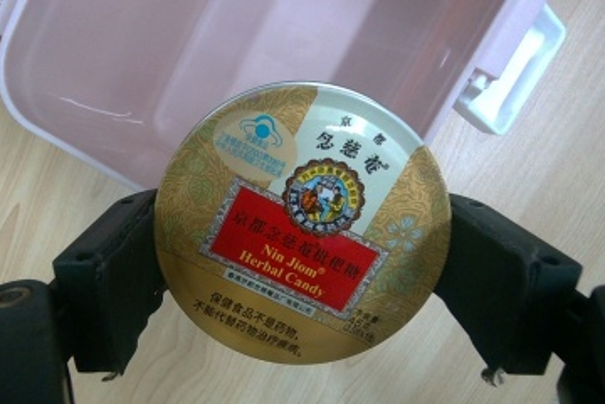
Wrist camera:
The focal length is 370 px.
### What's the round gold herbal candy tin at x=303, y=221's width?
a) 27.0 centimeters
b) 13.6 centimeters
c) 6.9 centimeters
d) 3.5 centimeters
c

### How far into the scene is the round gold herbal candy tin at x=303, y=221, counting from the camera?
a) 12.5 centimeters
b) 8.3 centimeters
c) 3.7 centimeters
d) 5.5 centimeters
b

